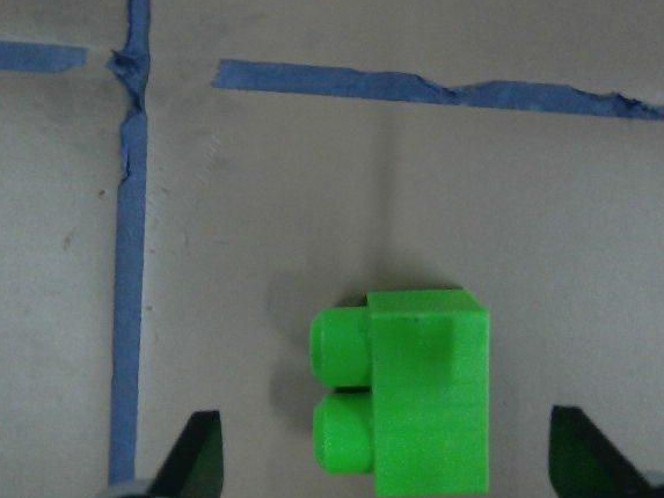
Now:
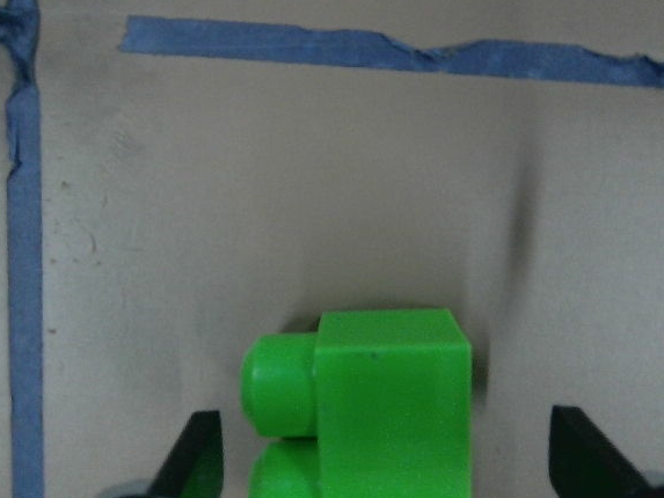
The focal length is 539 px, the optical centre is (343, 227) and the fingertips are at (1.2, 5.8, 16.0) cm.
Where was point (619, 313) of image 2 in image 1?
[600, 293]
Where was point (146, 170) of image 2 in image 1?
[231, 180]
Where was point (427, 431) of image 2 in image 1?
[455, 382]
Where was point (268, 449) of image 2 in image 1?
[327, 399]
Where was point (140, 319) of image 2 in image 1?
[222, 298]
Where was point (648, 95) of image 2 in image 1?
[621, 124]
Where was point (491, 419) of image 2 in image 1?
[501, 378]
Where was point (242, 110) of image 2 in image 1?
[308, 133]
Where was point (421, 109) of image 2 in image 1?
[447, 133]
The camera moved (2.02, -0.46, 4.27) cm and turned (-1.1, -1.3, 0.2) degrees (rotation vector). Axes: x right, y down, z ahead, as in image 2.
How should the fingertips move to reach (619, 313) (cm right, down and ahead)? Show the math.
Match in image 1: (600, 293)
Lens distortion: small
Corrected for the turn = (600, 293) rotated by (1.1, 1.3, -0.2) degrees = (615, 282)
Disparity in y = 282 - 313 = -31 px
Pixels from centre = 282 - 227 = 55 px
Depth = (focal length * move down - pixels from centre * move ahead) / disparity = (539 * (-0.46) - 55 * 4.27) / (-31) = (-247.94 - 234.85) / (-31) = -482.79 / (-31) = 15.6 cm
Right of the camera = (x - centre x) * depth / focal length = (619 - 343) * 15.6 / 539 = 8.0 cm
Down from the camera = (y - centre y) * depth / focal length = (313 - 227) * 15.6 / 539 = 2.5 cm
Offset = (right, down, depth) - fingertips = (8.0, 2.5, 15.6) - (1.2, 5.8, 16.0) = (6.8, -3.3, -0.4) cm
Would closing now pinch that exact spot? no
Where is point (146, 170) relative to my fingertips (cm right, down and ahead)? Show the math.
Match in image 1: (231, 180)
Lens distortion: small
Corrected for the turn = (231, 180) rotated by (1.1, 1.3, -0.2) degrees = (243, 170)
Disparity in x = 243 - 146 = 97 px
Pixels from centre = 243 - 343 = -100 px
Depth = (focal length * move right - pixels from centre * move ahead) / disparity = (539 * 2.02 - (-100) * 4.27) / 97 = (1088.78 - (-427)) / 97 = 1515.78 / 97 = 15.6 cm
Right of the camera = (x - centre x) * depth / focal length = (146 - 343) * 15.6 / 539 = -5.7 cm
Down from the camera = (y - centre y) * depth / focal length = (170 - 227) * 15.6 / 539 = -1.6 cm
Offset = (right, down, depth) - fingertips = (-5.7, -1.6, 15.6) - (1.2, 5.8, 16.0) = (-6.9, -7.4, -0.4) cm
Would closing now pinch that exact spot? no
